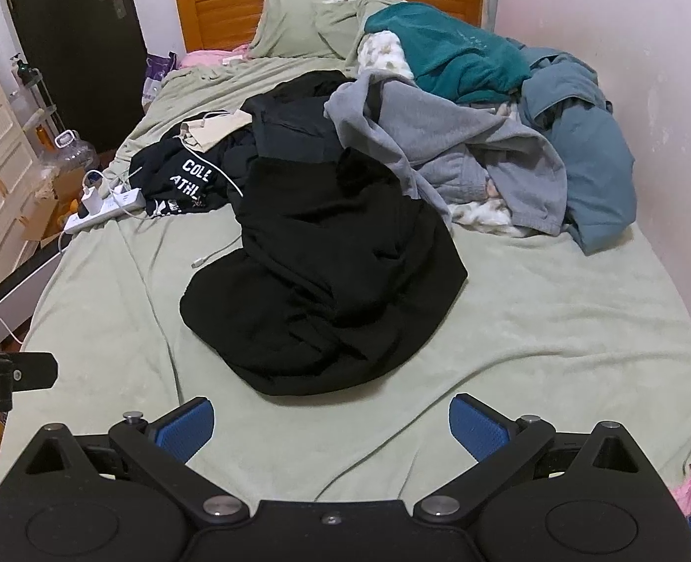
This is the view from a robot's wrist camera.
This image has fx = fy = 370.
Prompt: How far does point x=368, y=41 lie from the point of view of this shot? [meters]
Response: Around 0.78 meters.

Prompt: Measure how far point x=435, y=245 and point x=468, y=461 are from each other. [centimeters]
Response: It's about 34 centimeters.

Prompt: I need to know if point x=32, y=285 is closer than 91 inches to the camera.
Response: Yes

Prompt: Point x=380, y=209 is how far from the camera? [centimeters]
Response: 60 centimeters, roughly.

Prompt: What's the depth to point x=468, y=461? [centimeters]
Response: Around 42 centimeters.

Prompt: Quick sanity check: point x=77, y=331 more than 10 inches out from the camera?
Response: Yes

